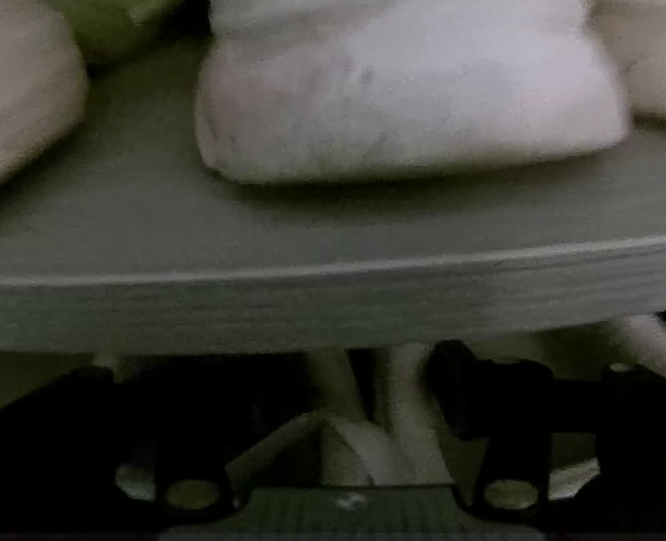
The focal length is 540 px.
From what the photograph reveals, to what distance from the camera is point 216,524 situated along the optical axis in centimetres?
5.6

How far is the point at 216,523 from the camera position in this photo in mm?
56

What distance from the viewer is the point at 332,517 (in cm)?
5.9

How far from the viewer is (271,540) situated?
0.053 metres

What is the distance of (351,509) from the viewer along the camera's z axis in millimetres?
60

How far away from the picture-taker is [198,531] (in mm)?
54
